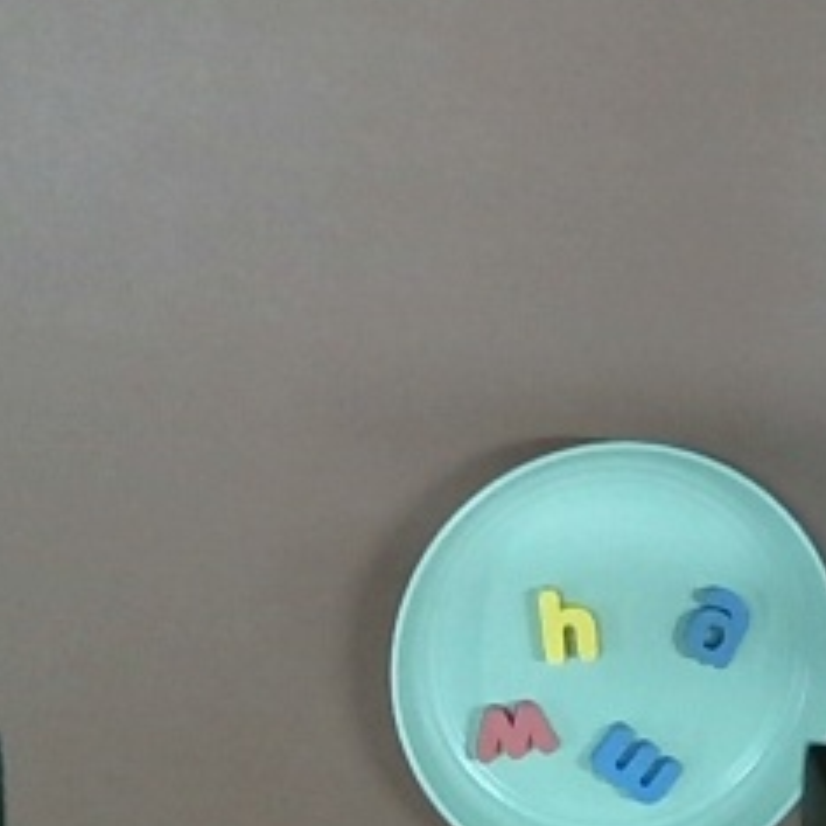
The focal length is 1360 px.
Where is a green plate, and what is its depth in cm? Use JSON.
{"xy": [701, 589], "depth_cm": 61.2}
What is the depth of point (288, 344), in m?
0.599
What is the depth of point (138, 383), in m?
0.594
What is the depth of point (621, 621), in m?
0.610
